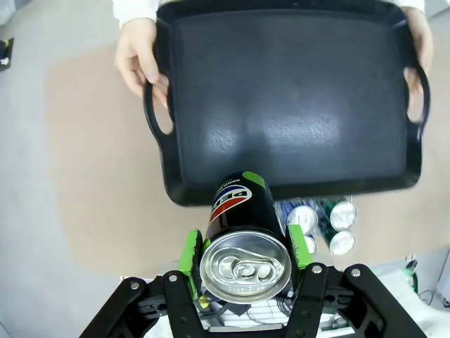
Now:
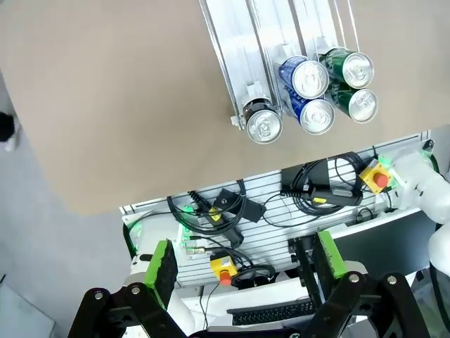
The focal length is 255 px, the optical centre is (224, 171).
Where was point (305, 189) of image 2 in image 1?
[289, 295]
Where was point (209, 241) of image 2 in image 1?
hidden
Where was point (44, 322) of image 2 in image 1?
out of view
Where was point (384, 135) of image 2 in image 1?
[366, 259]
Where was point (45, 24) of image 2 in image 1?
[95, 101]
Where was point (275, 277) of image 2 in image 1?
out of view
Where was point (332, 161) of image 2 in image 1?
hidden
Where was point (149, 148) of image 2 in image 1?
[161, 237]
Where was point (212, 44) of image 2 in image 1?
hidden
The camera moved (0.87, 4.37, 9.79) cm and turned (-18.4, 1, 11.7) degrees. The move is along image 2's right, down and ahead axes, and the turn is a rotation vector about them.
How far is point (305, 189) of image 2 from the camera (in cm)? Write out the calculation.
In image 1: (289, 295)
Lens distortion: too large to triangulate
Estimated depth ≈ 72.2 cm
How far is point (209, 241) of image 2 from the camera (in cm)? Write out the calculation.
In image 1: hidden, so can't triangulate
Estimated depth ≈ 79.1 cm
